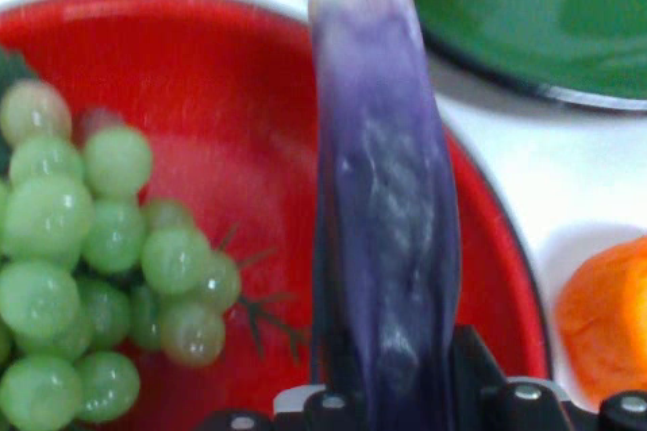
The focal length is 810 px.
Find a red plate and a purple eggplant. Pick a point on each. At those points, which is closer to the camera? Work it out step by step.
Red plate: pixel (227, 107), depth ~ 26.9 cm
Purple eggplant: pixel (385, 226), depth ~ 18.3 cm
Depths: 18.3 < 26.9
Answer: purple eggplant
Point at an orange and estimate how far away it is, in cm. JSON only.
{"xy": [634, 316], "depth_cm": 22.7}
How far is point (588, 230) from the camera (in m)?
0.274
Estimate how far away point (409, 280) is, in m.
0.183
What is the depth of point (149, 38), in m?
0.254
